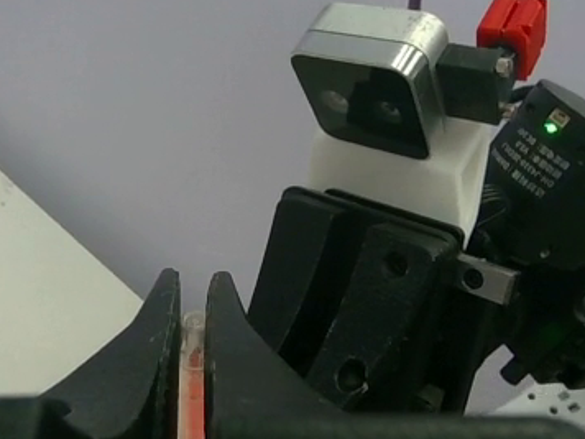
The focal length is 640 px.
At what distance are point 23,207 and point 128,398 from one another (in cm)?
75.3

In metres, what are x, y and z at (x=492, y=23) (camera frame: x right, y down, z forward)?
(0.055, -0.055, 0.184)

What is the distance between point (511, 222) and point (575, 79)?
48.8 centimetres

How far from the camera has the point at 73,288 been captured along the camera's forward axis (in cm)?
70.5

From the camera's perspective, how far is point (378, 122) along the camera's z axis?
19.5 cm

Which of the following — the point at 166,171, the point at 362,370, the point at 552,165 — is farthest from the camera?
the point at 166,171

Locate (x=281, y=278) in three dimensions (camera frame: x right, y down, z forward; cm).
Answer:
(-0.4, 1.8, 19.9)

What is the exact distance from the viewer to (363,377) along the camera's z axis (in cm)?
18.0

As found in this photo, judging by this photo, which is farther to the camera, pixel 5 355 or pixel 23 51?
pixel 23 51

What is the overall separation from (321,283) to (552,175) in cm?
10.1

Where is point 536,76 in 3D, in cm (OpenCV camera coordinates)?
(24.5, -14.5, 67.1)

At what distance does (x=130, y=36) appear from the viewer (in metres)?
0.760

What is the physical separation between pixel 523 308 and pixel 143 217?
596mm

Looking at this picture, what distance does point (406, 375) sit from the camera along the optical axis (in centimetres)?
19.1

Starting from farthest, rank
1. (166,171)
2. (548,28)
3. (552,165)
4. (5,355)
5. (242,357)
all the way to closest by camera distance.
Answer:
(166,171) > (548,28) > (5,355) > (552,165) > (242,357)

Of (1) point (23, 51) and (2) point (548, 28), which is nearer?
(2) point (548, 28)

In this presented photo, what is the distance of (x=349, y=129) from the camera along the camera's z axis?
20.6 centimetres

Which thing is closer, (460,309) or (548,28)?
(460,309)

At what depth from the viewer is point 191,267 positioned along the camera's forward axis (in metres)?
0.812

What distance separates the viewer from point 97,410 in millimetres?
70

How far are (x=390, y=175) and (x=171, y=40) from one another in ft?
1.987

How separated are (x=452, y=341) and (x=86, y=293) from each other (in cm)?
58.6

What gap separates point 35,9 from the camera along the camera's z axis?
778 millimetres
